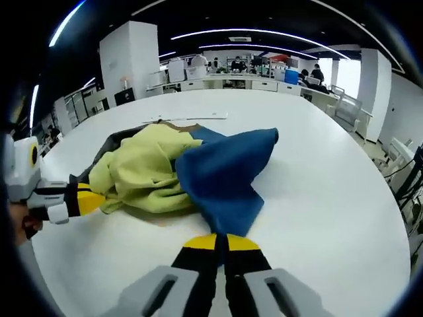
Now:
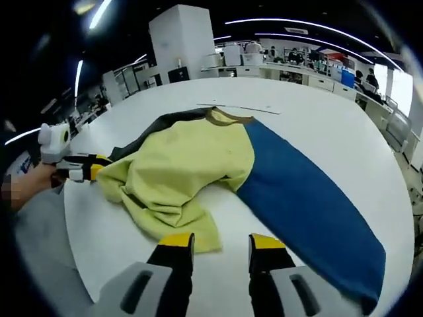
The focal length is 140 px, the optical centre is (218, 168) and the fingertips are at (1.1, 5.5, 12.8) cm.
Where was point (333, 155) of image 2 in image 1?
[287, 145]
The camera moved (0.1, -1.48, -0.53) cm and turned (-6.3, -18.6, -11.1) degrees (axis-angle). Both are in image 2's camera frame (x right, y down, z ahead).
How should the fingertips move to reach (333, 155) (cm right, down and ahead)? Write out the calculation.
In image 1: (287, 145)
Lens distortion: too large to triangulate
Depth: about 20.5 cm
Right of the camera: about 22.7 cm
Down from the camera: about -2.6 cm
From the fingertips = (right, down, depth) - fingertips = (22.7, -2.6, 20.5) - (1.1, 5.5, 12.8) = (21.6, -8.1, 7.7) cm
Between the fingers? no
